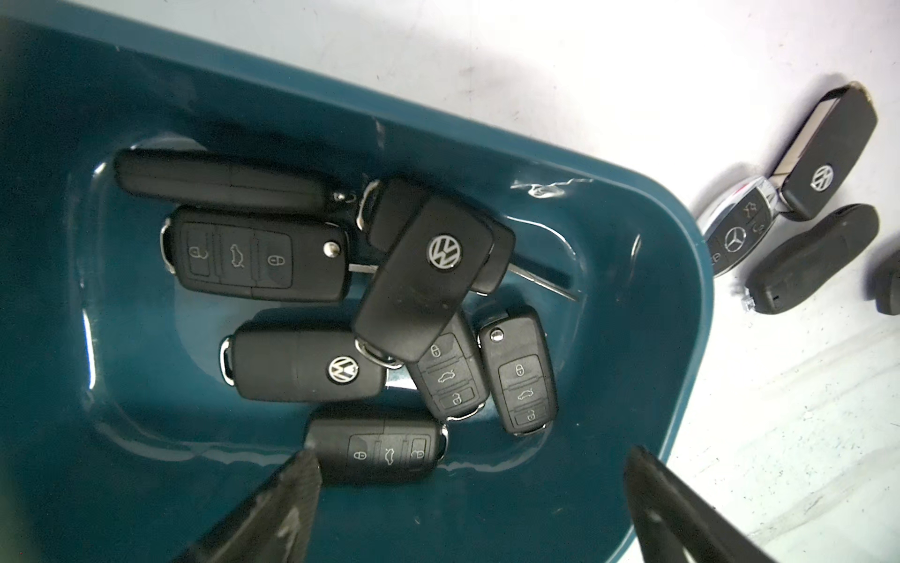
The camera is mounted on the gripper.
For the car key seen at (511, 338) to have a larger x coordinate than the black three-button flip-key fob seen at (282, 364), which way must the x-axis increase across the image: left or right?
Right.
Suppose a hand passes sideways just in front of the lens, blocking the black three-button flip-key fob seen at (282, 364) later than the car key seen at (511, 338). From which side, left or right, did it enter?
Right.
